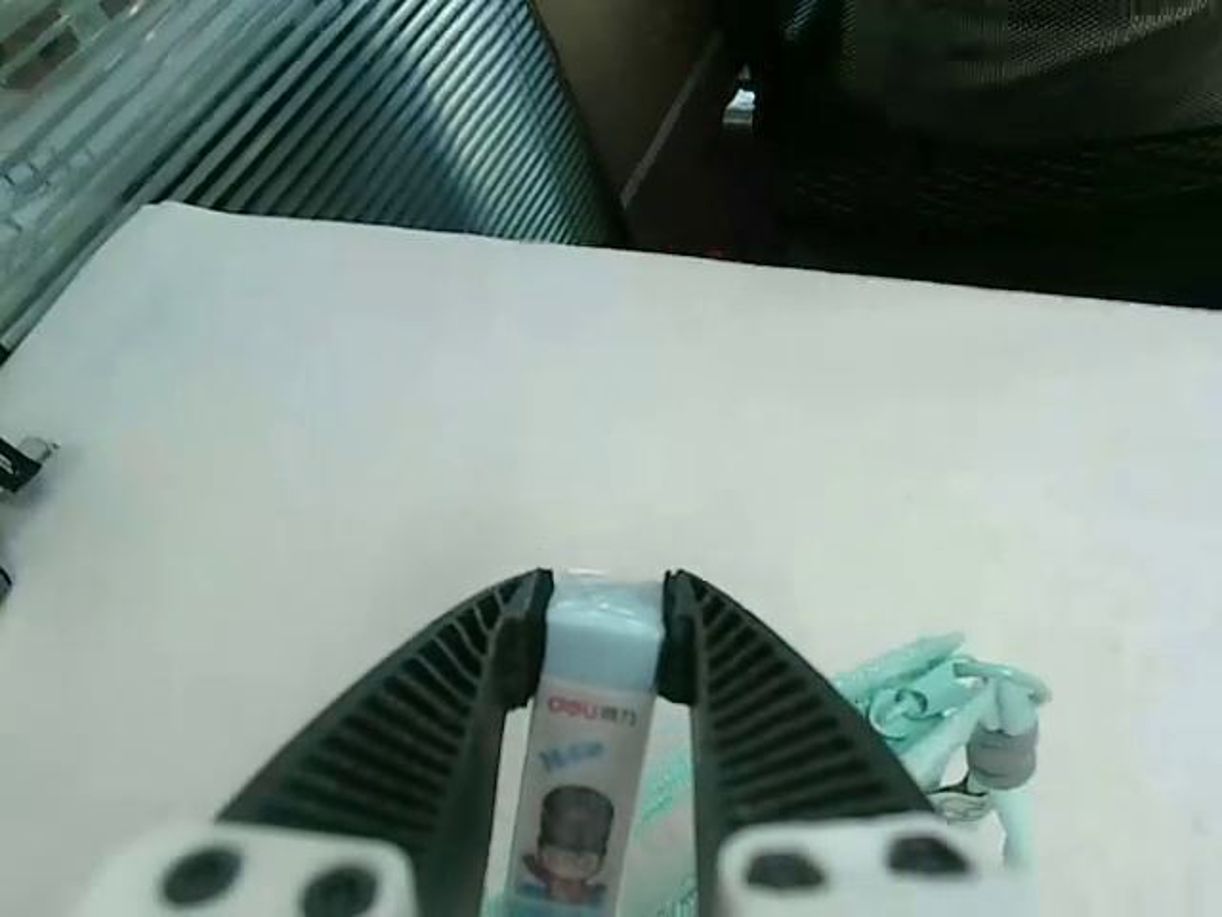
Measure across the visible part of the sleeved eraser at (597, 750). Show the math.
Physical size ~ 1.8 cm
Endpoints: (528, 740), (643, 758)
Apparent size = sqrt((643 - 528)**2 + (758 - 740)**2) = 116 px
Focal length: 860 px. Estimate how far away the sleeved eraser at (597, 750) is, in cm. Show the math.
Distance from the camera = focal length * physical size / apparent size = 860 * 1.8 / 116 = 13.3 cm
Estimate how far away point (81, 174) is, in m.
0.651
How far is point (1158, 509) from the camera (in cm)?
37.3
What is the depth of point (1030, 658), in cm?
35.3
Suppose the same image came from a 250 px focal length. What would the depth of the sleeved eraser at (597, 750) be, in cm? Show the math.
Distance from the camera = focal length * physical size / apparent size = 250 * 1.8 / 116 = 3.9 cm
